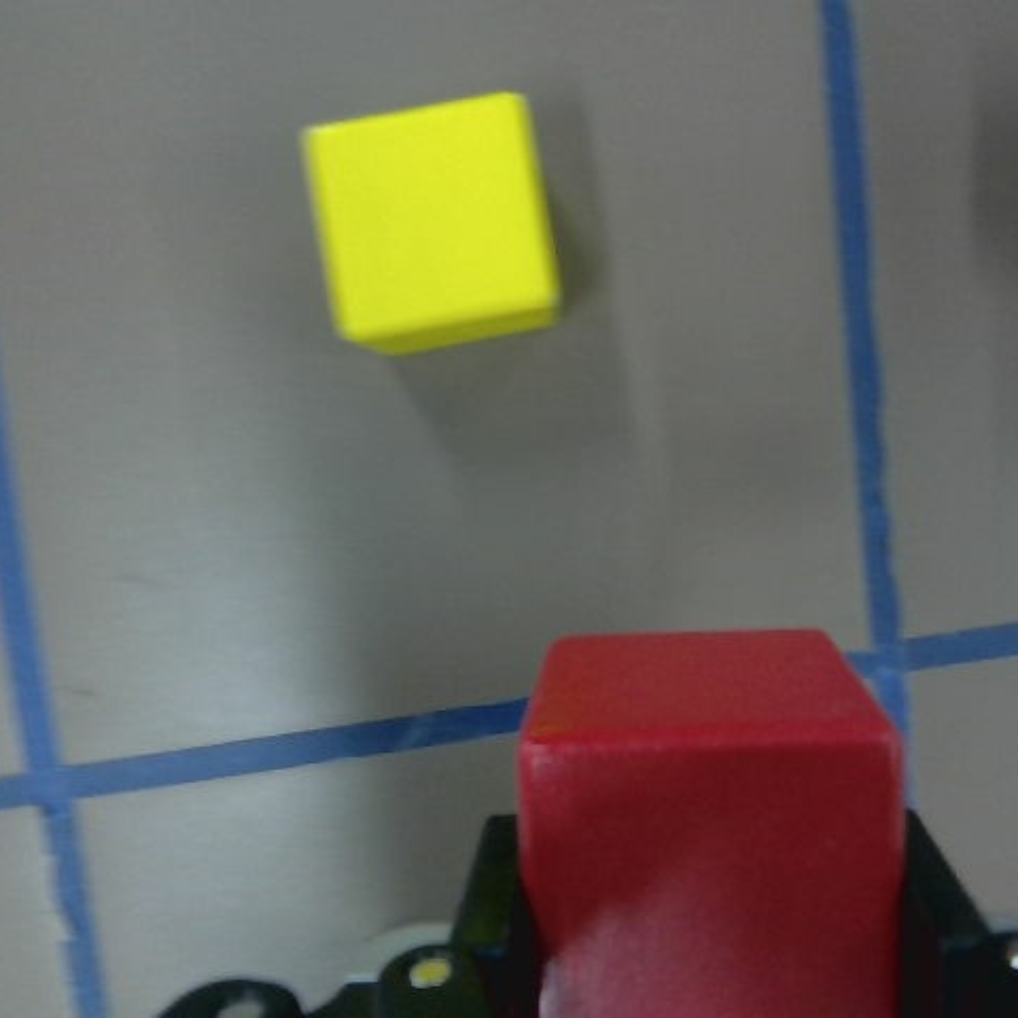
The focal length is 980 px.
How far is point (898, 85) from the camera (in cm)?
26.3
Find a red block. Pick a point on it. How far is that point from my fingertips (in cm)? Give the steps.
Where the fingertips would meet: at (696, 864), depth ≈ 16.0 cm
Red block: at (711, 775), depth ≈ 12.4 cm
Forward = object depth - fingertip depth = 12.4 - 16.0 = -3.6 cm
Right of the fingertips ≈ -0.1 cm
Down from the fingertips ≈ -2.5 cm
Straight-line distance = sqrt(forward^2 + right^2 + down^2) = sqrt((-3.6)^2 + (-0.1)^2 + (-2.5)^2) = 4.4 cm
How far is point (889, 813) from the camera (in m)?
0.126
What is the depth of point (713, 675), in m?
0.147
